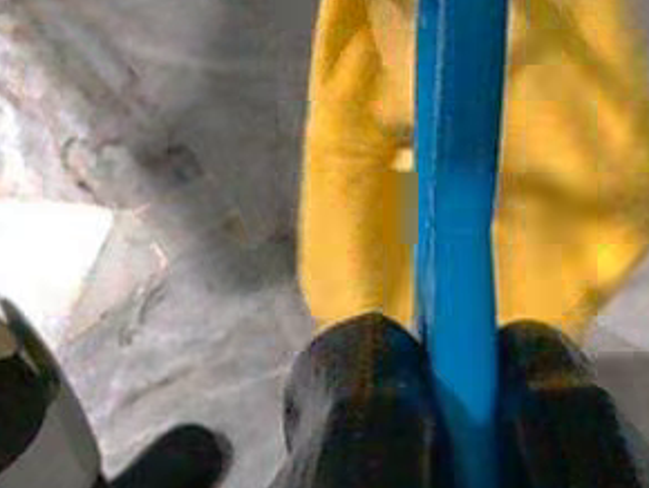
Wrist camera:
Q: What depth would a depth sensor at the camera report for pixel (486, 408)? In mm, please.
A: around 77 millimeters
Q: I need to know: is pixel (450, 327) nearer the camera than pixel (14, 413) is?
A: yes
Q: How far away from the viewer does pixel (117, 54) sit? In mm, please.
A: around 1007 millimeters
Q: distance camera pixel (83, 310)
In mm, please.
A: around 860 millimeters
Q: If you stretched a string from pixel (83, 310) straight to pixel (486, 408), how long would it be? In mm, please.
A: around 819 millimeters
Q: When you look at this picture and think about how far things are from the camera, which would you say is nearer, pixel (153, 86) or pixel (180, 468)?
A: pixel (180, 468)
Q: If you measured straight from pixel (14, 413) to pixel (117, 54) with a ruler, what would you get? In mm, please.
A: around 617 millimeters
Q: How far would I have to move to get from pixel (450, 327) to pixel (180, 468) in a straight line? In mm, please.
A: around 693 millimeters
